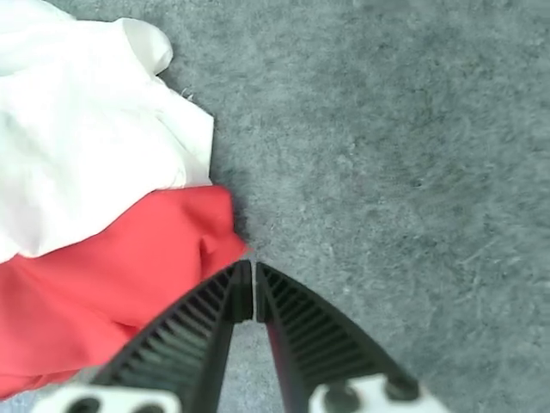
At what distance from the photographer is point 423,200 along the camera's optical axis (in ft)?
0.826

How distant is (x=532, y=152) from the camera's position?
0.808ft

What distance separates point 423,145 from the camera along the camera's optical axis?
9.76 inches

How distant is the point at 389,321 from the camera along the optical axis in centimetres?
26.1

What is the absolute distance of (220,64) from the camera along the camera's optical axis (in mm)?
246

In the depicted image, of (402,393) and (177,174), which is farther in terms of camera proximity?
(177,174)

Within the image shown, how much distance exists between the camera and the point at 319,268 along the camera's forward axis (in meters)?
0.259

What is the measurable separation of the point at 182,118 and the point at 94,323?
136 millimetres

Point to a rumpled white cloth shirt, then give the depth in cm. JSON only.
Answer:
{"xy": [87, 129], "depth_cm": 21.7}

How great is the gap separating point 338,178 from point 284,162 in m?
0.037

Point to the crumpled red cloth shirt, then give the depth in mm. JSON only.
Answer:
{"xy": [104, 285], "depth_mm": 222}

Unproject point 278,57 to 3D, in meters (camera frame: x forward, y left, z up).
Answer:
(0.245, -0.003, 0.094)

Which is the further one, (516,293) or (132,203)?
(516,293)

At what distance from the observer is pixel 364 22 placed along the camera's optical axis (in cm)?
24.1

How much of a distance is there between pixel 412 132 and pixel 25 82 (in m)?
0.222

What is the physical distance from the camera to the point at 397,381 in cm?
7.9

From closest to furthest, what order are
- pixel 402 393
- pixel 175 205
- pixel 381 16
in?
pixel 402 393
pixel 175 205
pixel 381 16

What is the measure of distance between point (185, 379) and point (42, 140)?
0.178 meters

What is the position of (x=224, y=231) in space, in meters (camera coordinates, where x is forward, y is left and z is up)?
(0.226, 0.028, -0.015)
